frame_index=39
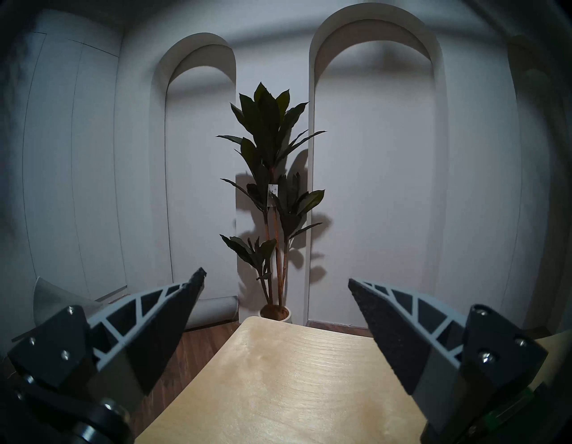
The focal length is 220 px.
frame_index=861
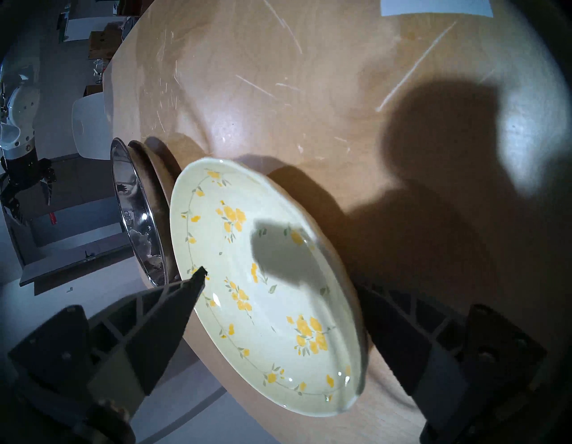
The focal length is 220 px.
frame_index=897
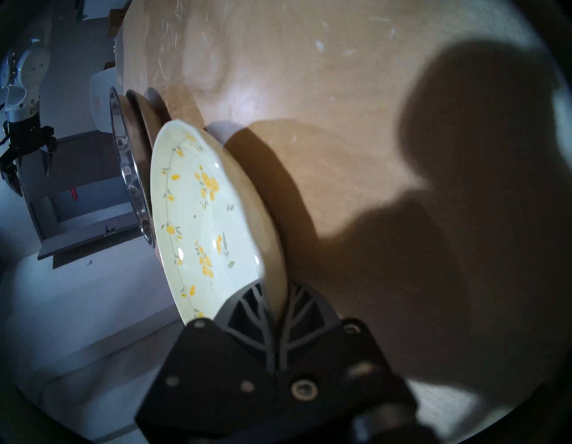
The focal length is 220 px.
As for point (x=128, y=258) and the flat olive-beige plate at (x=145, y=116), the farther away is point (x=128, y=258).
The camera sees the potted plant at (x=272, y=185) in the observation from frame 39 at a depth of 1.2m.
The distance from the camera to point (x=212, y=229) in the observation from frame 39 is 1.8m.
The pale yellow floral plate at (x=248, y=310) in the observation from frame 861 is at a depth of 0.2m.
